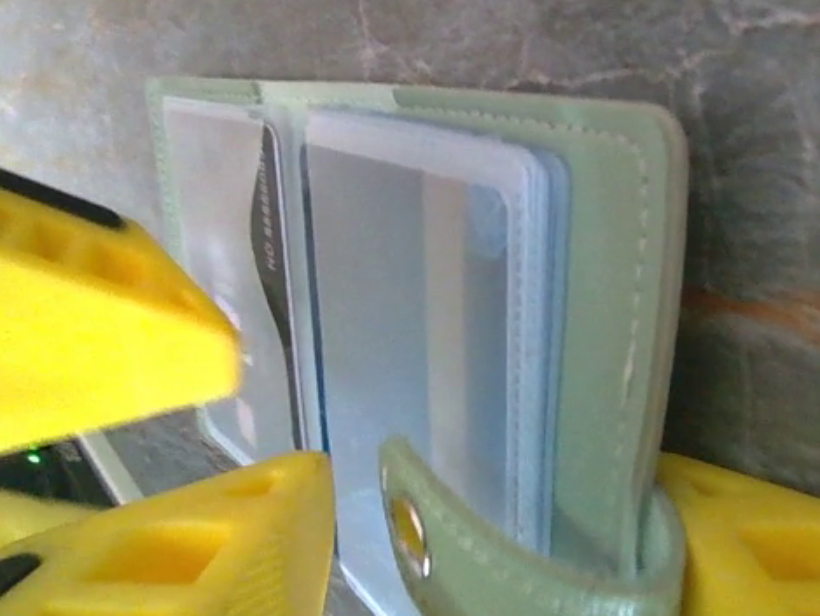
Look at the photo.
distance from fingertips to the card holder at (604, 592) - 0.028 m.
